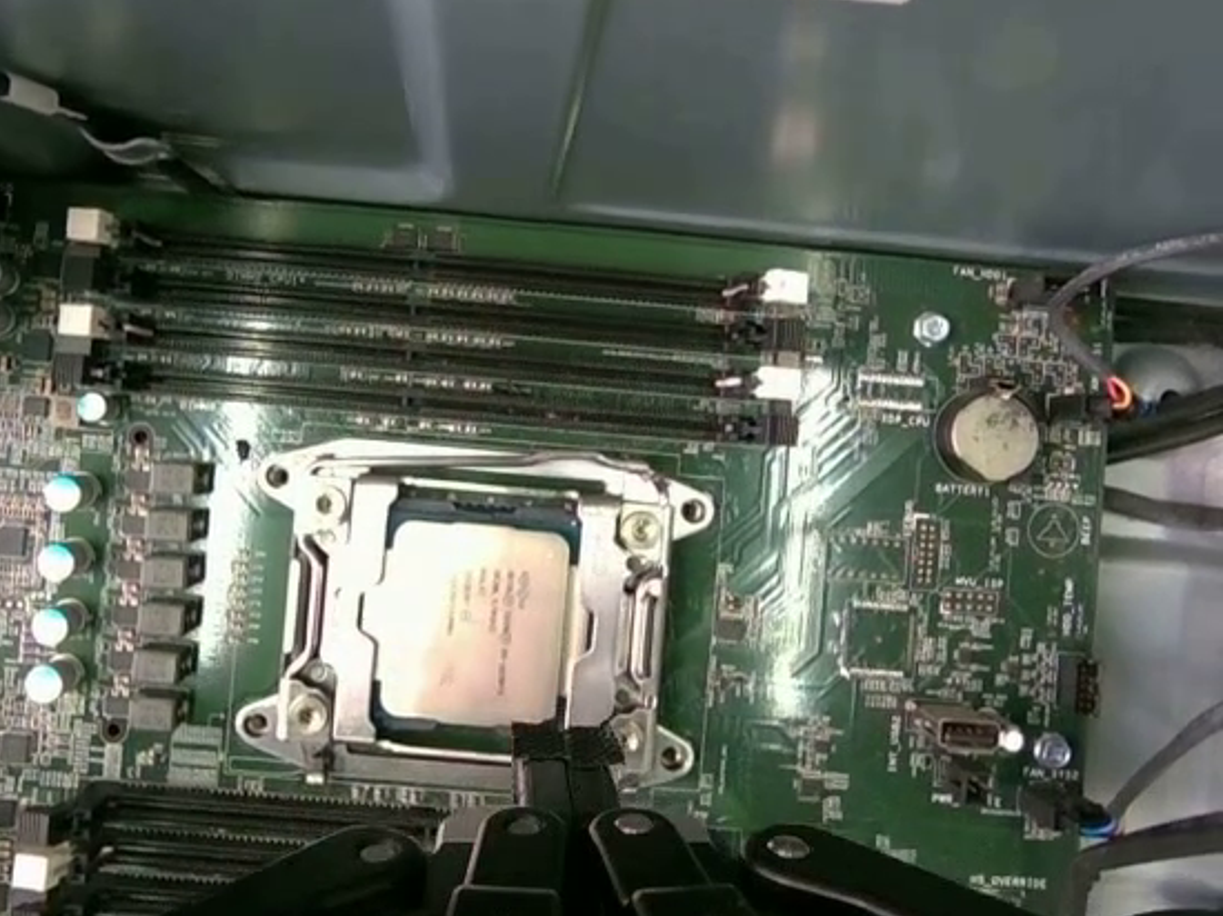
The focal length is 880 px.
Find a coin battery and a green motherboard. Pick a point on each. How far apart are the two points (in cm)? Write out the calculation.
Coin battery: at (983, 434), depth ~ 19.7 cm
Green motherboard: at (868, 588), depth ~ 20.1 cm
Gap in the image plane ~ 4.3 cm
Depth gap = 20.1 - 19.7 = 0.4 cm
Distance = sqrt(gap in the image plane**2 + depth gap**2) = sqrt(4.3**2 + 0.4**2) = 4.3 cm
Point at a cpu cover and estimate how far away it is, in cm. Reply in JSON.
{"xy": [645, 634], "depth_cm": 19.3}
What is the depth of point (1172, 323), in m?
0.22
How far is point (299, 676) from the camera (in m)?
0.19
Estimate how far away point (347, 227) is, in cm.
20.0
